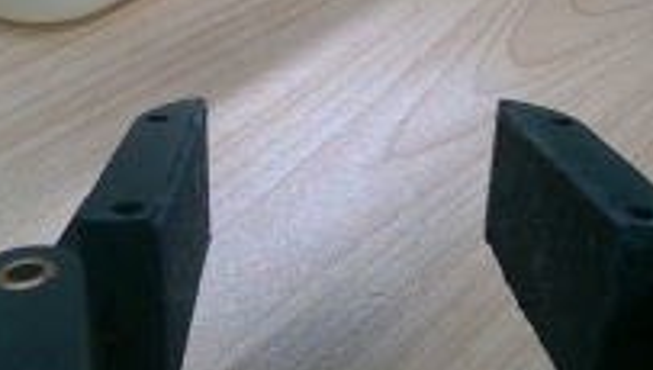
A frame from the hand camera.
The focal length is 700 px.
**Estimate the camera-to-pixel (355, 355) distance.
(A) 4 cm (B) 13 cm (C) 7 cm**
(B)

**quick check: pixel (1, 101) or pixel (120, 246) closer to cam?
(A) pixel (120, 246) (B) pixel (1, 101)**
(A)

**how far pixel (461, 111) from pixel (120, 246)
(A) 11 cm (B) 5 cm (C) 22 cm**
(A)

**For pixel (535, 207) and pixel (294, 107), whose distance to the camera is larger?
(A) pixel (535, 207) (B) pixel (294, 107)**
(B)

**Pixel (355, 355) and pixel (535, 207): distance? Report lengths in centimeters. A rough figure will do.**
5 cm

